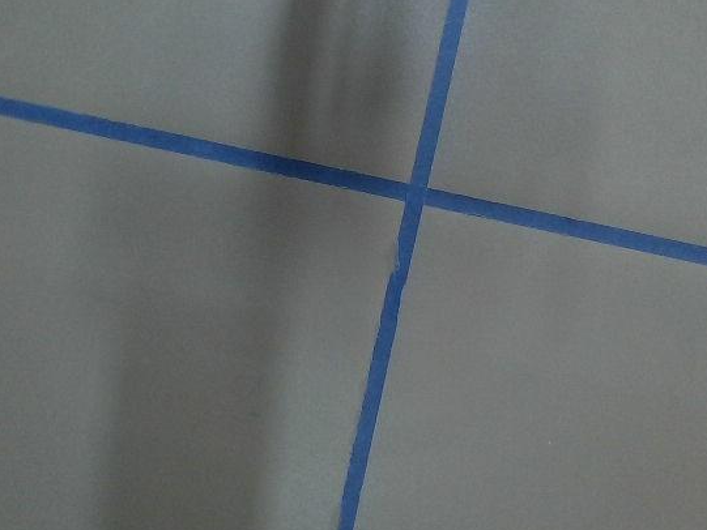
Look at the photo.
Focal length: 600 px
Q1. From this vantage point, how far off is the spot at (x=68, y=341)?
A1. It's roughly 0.354 m from the lens.

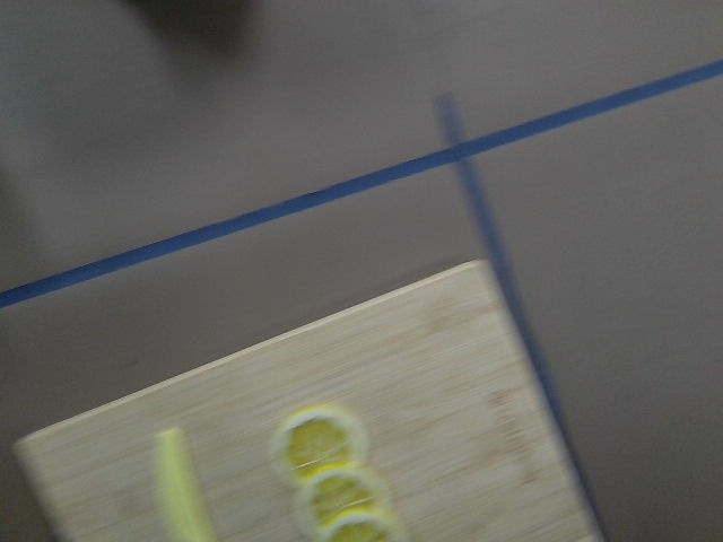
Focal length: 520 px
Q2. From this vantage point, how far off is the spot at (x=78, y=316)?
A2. It's roughly 0.349 m from the lens.

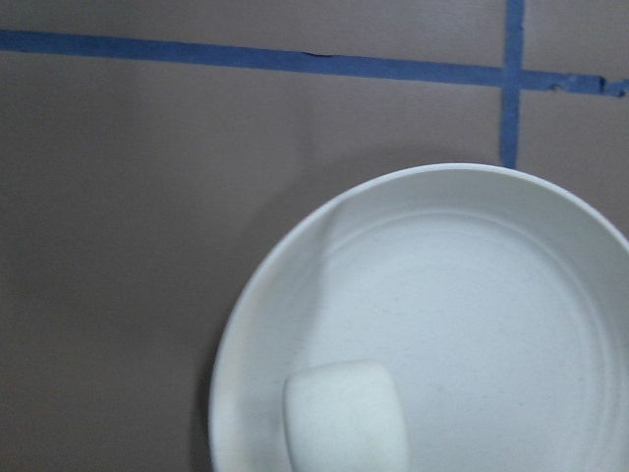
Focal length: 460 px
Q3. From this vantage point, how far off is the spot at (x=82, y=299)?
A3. It's roughly 0.212 m from the lens.

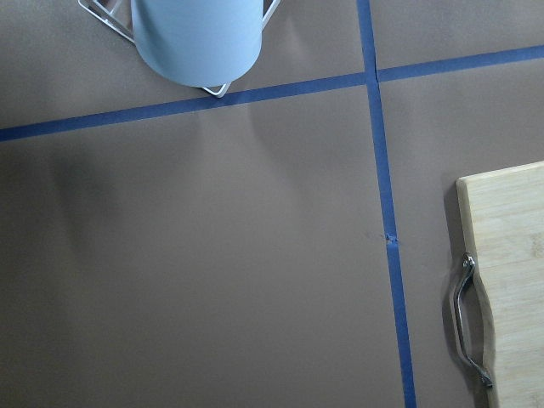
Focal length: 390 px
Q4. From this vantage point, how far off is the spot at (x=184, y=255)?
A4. It's roughly 0.330 m from the lens.

